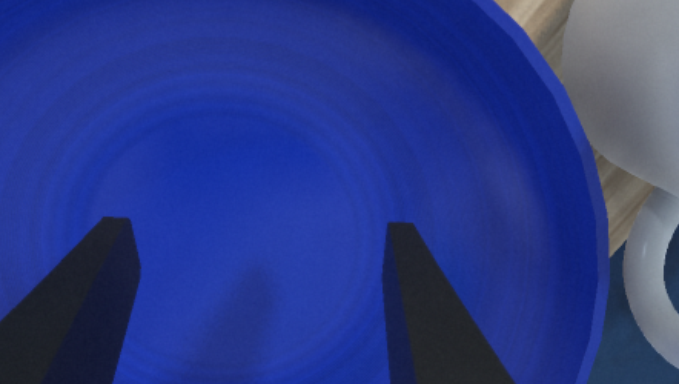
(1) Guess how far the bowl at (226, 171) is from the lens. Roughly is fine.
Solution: 17 centimeters
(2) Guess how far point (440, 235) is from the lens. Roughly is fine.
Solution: 18 centimeters
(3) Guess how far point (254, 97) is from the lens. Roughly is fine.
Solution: 17 centimeters
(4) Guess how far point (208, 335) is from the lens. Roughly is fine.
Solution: 19 centimeters
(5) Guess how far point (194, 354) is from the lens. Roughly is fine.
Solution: 19 centimeters
